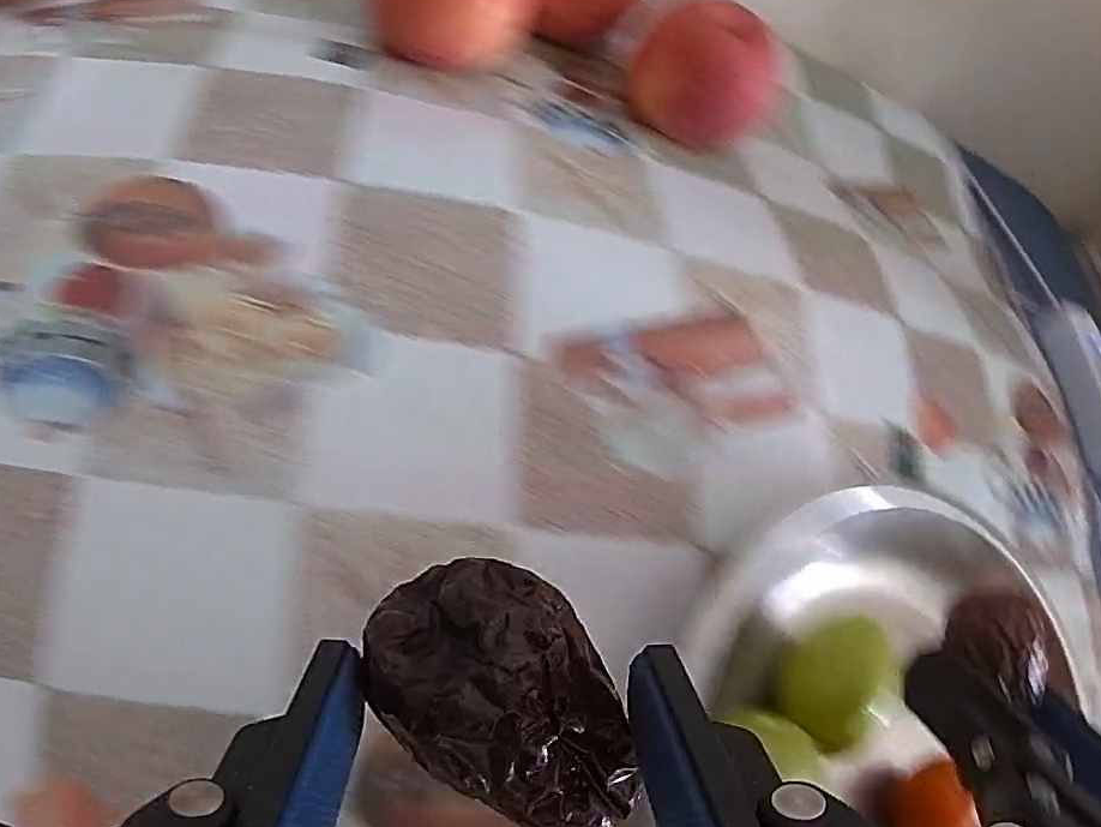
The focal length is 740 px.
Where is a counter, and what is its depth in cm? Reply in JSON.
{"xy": [188, 557], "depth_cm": 18.5}
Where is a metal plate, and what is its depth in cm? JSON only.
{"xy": [894, 515], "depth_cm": 23.1}
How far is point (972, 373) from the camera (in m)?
0.315
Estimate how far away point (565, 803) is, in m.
0.110
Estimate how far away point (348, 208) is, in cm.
24.2
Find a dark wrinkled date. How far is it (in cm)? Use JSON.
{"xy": [500, 719], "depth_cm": 10.4}
